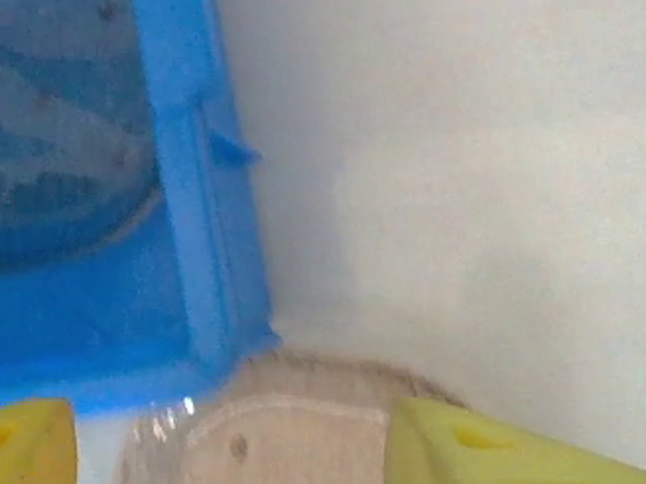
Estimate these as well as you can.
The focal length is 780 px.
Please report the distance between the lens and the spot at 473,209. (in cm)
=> About 27.6 cm
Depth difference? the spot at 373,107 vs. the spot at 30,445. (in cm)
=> About 20.8 cm
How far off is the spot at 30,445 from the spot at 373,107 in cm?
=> About 22.5 cm
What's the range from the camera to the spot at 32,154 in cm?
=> About 30.3 cm
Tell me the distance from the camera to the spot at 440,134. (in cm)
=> About 28.0 cm
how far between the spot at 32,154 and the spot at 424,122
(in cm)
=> About 15.6 cm
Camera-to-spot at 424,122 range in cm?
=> About 28.1 cm
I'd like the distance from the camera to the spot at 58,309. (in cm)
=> About 30.0 cm
